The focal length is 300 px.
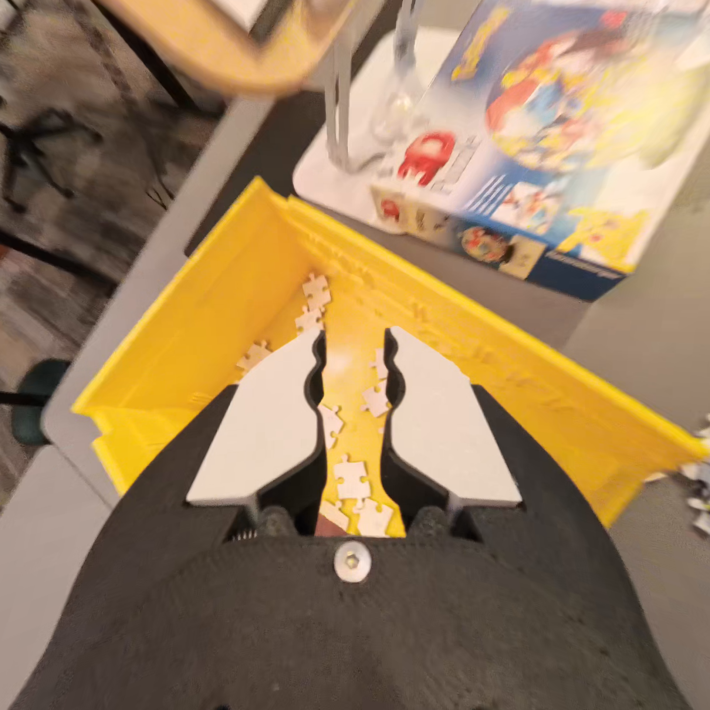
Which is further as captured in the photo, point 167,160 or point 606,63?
point 167,160

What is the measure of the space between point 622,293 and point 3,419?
7.484ft

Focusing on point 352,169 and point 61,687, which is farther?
point 352,169

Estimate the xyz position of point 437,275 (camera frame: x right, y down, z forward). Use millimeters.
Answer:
(74, -71, 265)

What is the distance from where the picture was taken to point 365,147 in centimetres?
31.0

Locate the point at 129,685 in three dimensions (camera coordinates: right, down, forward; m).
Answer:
(-0.028, 0.042, 0.038)

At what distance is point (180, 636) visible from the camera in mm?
41

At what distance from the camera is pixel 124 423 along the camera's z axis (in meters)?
0.229

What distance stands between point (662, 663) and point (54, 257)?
1992 millimetres

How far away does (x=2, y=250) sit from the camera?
1734mm

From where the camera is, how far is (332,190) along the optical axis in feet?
1.035

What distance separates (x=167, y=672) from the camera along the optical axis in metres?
0.038

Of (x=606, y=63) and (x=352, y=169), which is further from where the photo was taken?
(x=352, y=169)

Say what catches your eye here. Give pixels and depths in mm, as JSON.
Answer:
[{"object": "yellow bin", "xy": [215, 318], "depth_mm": 254}, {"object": "grey table", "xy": [634, 345], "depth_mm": 212}]

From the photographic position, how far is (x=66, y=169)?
1.782 m

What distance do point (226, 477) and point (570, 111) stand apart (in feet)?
1.007

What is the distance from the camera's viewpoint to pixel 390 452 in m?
0.071

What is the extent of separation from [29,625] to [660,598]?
0.566 metres
